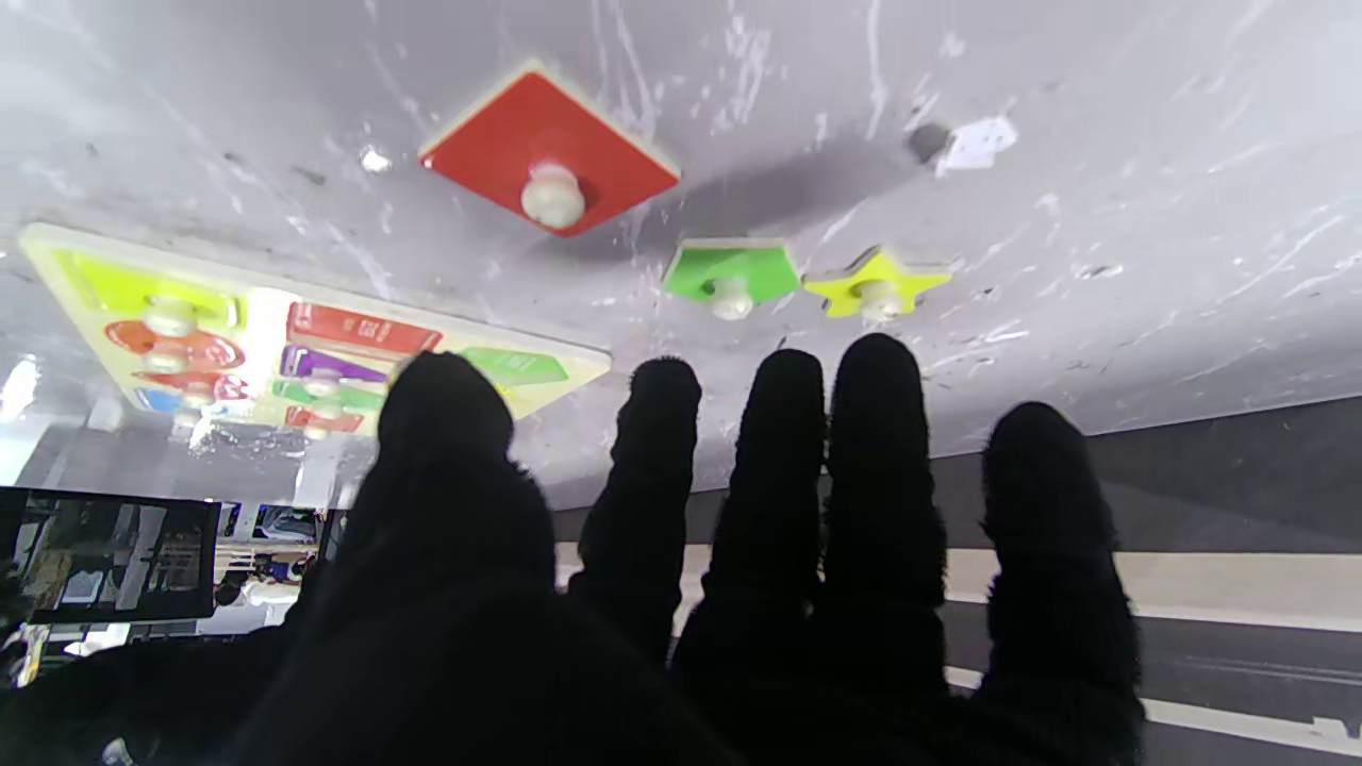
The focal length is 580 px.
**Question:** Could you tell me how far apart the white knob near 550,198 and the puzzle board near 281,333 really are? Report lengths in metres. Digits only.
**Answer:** 0.158

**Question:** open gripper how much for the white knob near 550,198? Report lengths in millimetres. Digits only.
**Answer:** 13

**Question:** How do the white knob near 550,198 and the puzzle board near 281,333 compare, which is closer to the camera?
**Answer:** white knob

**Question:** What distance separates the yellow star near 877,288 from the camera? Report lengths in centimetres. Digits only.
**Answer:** 18.3

